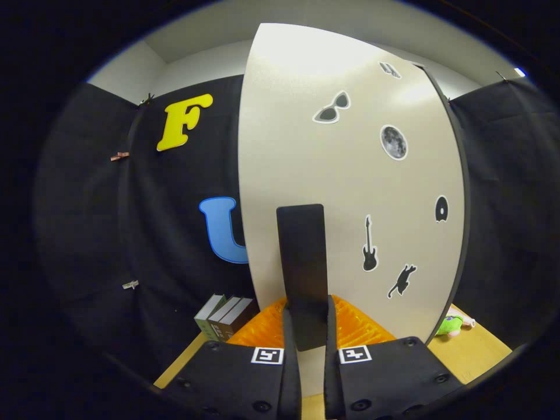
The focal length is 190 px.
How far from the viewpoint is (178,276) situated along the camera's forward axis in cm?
72.5

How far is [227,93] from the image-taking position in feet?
2.254

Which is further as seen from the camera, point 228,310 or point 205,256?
point 205,256

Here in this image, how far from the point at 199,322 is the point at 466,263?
1246mm

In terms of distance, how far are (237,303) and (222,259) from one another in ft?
0.925

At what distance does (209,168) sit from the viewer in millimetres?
706

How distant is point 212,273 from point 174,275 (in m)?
0.200

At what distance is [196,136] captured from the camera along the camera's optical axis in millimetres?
703

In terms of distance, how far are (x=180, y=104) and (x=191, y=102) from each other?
67mm

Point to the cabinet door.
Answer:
(342, 192)

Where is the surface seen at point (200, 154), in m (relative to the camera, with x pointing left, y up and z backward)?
(0.332, 0.258, -0.705)

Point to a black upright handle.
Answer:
(301, 256)

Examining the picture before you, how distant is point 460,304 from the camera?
58.2 cm

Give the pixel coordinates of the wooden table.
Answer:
[476, 350]

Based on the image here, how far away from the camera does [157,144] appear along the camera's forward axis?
0.712m

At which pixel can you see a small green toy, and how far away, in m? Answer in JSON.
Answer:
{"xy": [450, 325], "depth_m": 0.299}

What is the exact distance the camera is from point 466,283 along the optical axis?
58.8cm

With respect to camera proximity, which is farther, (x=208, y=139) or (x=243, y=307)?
(x=208, y=139)

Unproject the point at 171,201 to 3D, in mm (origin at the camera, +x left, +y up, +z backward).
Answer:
(465, 45, -719)

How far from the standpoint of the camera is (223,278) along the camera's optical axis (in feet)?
2.363
